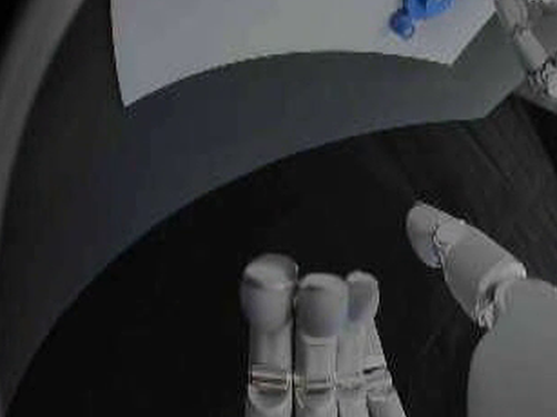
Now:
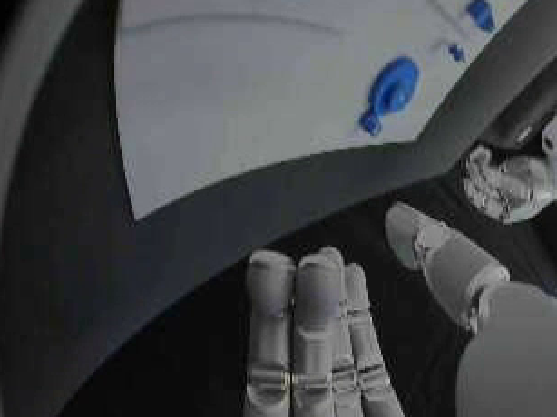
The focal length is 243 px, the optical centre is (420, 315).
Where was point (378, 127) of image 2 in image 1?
[411, 30]
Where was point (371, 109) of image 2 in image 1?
[403, 7]
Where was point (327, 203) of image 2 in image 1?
[349, 121]
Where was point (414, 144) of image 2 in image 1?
[450, 68]
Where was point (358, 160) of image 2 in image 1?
[386, 74]
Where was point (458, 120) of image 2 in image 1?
[499, 56]
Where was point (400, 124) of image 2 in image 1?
[435, 35]
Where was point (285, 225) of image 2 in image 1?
[300, 138]
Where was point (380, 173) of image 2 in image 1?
[410, 97]
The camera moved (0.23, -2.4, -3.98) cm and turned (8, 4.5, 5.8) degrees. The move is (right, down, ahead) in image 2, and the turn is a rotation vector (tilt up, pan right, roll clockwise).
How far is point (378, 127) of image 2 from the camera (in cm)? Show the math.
In image 1: (411, 30)
Lens distortion: too large to triangulate
Depth ≈ 23.9 cm
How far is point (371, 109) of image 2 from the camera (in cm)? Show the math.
In image 1: (403, 7)
Lens distortion: too large to triangulate
Depth ≈ 22.5 cm
